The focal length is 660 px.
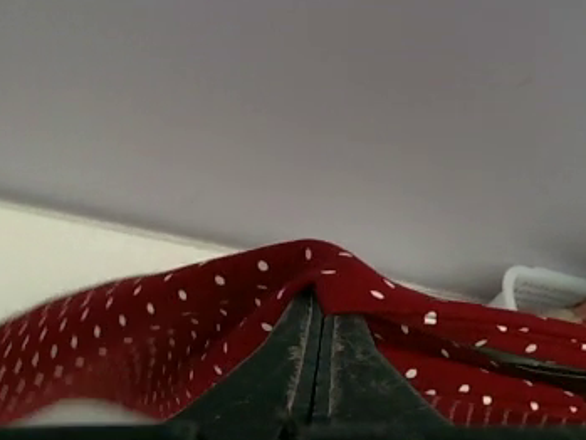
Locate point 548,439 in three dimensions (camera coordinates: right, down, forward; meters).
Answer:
(0.013, 0.011, 0.031)

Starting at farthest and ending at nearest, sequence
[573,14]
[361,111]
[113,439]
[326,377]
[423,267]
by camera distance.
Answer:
[423,267], [361,111], [573,14], [326,377], [113,439]

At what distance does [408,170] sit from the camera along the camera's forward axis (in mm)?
530

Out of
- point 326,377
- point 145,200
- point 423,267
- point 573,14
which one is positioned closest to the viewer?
point 326,377

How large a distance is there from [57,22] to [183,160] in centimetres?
15.3

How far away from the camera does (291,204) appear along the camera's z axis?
572mm

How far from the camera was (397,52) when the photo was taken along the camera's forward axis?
0.41 m

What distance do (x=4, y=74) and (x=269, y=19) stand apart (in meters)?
0.17

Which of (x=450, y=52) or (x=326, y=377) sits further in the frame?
(x=450, y=52)

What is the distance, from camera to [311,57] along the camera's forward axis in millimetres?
406

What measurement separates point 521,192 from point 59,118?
38.0cm

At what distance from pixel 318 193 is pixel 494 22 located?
0.22m

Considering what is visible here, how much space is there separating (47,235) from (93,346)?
379mm

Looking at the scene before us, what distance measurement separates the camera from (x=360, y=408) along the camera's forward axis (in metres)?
0.08

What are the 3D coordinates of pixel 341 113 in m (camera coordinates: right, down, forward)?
(0.034, -0.075, 0.459)

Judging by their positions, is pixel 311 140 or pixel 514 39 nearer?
pixel 514 39

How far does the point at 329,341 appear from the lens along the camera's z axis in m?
0.11

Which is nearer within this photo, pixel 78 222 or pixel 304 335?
pixel 304 335

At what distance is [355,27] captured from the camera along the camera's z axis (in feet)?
1.26

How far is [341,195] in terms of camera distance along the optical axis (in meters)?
0.56

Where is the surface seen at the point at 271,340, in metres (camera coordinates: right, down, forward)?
(-0.004, 0.020, 0.111)

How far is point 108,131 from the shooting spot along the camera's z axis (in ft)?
1.54

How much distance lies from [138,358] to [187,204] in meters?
0.38
